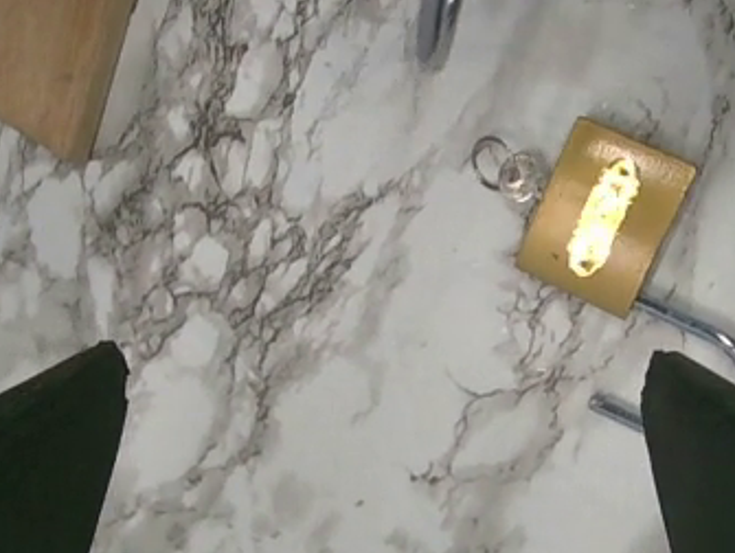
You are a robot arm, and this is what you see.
1. Now find how far the point at (459, 540) is from the point at (284, 286). I need it in meters.
Approximately 0.146 m.
2. Now find how far the point at (545, 110) is from the point at (211, 224). I need it in meters.
Approximately 0.175 m.
3. Now find how far the point at (66, 424) is from the point at (700, 306). I need it in meters.
Approximately 0.274 m.
4. How much distance separates the camera from the point at (66, 424) (meters)?
Approximately 0.128 m.
5. Distance from camera: which is greater, the point at (211, 224) or the point at (700, 306)?
The point at (211, 224).
6. distance from camera to the point at (235, 213) (meters)?
Approximately 0.422 m.
